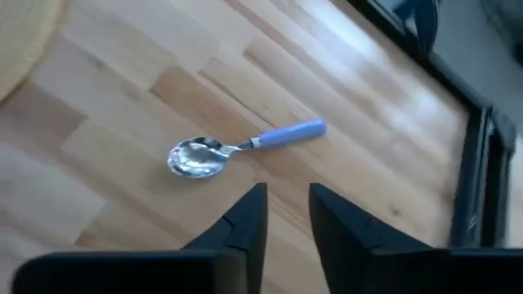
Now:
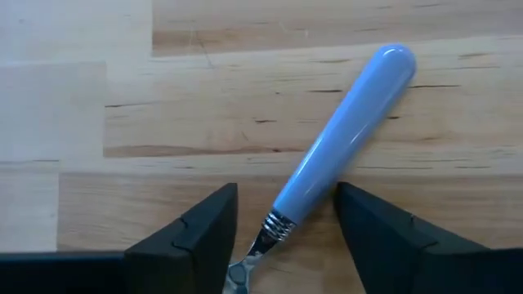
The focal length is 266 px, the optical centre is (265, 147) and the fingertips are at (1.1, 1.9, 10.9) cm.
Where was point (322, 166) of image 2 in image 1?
[281, 138]
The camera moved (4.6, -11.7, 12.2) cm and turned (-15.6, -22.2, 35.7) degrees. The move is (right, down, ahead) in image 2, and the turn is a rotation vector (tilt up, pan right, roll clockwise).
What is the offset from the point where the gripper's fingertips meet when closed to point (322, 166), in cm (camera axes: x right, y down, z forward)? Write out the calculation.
Same point in image 1: (281, 138)
Lens distortion: small
Without the rotation = (281, 138) rotated by (15.6, 22.2, -35.7) degrees = (355, 18)
Shift in y = 18 − 166 = -148 px
Pixels from centre = 18 − 147 = -129 px
Depth = (focal length × move down − pixels from centre × move ahead) ÷ shift = (266 × (-11.7) − (-129) × 12.2) ÷ (-148) = (-3112.2 − (-1573.8)) ÷ (-148) = -1538.4 ÷ (-148) = 10.4 cm
Right of the camera = (x − centre x) × depth ÷ focal length = (322 − 265) × 10.4 ÷ 266 = 2.2 cm
Down from the camera = (y − centre y) × depth ÷ focal length = (166 − 147) × 10.4 ÷ 266 = 0.7 cm
From the fingertips = (right, down, depth) − fingertips = (2.2, 0.7, 10.4) − (1.1, 1.9, 10.9) = (1.1, -1.2, -0.5) cm
Between the fingers? maybe
